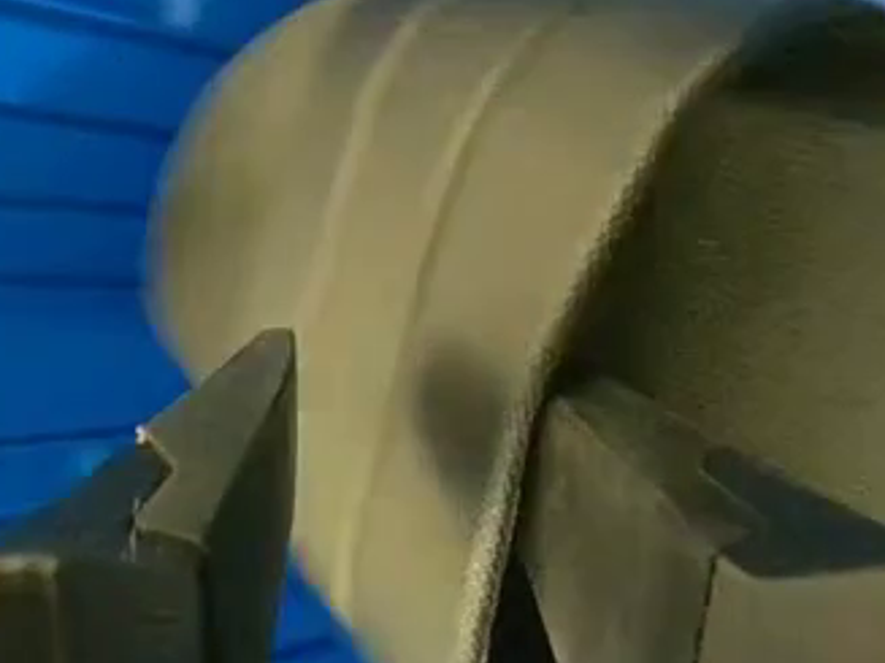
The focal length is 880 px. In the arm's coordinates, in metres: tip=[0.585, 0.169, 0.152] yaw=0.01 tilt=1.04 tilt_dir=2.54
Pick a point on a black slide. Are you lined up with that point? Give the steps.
Black slide: pixel (431, 450)
Spot straight below the gripper: (397, 367)
Gap right in the picture ≈ 0.007 m
Gap up in the picture ≈ -0.009 m
Picture right, in the arm's axes = (cos(yaw), sin(yaw)) = (cos(0.01), sin(0.01)) = (1.000, 0.010)
Picture up, in the arm's axes = (-sin(yaw), cos(yaw)) = (-0.010, 1.000)
Move = gap right × picture right + gap up × picture up = 0.007 × (1.000, 0.010) + (-0.009) × (-0.010, 1.000) = (0.007, -0.009) m
Target = tip + move = (0.585, 0.169) + (0.007, -0.009) = (0.592, 0.160) m
Length of the move = √(0.007² + (-0.009)²) = 0.011 m
Lined up (within 0.02 m)? 0.011 < 0.02, so yes
